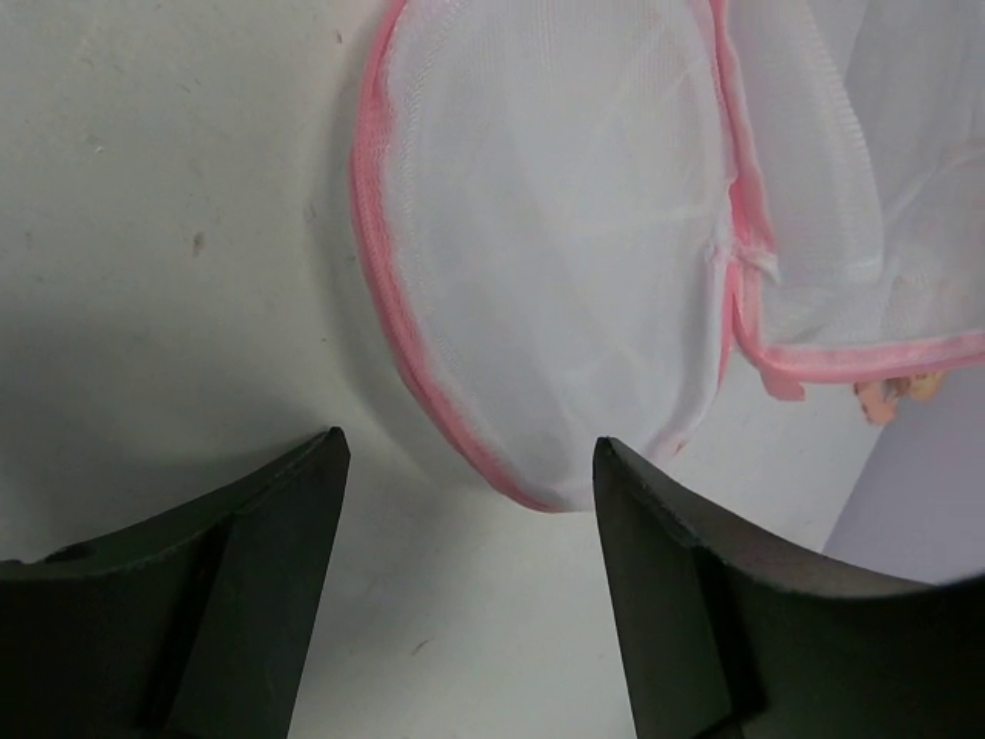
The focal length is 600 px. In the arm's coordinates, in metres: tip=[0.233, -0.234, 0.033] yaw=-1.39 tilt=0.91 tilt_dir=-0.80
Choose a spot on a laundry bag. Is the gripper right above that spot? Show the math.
Laundry bag: pixel (568, 230)
Spot straight below the gripper: (403, 412)
Gap right in the picture ≈ 0.067 m
Gap up in the picture ≈ 0.040 m
Picture right, in the arm's axes = (cos(yaw), sin(yaw)) = (cos(-1.39), sin(-1.39)) = (0.180, -0.984)
Picture up, in the arm's axes = (-sin(yaw), cos(yaw)) = (0.984, 0.180)
Move = gap right × picture right + gap up × picture up = 0.067 × (0.180, -0.984) + 0.040 × (0.984, 0.180) = (0.051, -0.059) m
Goal = tip + move = (0.233, -0.234) + (0.051, -0.059) = (0.284, -0.293) m
Distance to move = √(0.051² + (-0.059)²) = 0.078 m
Lined up (within 0.02 m)? 0.078 ≥ 0.02, so no
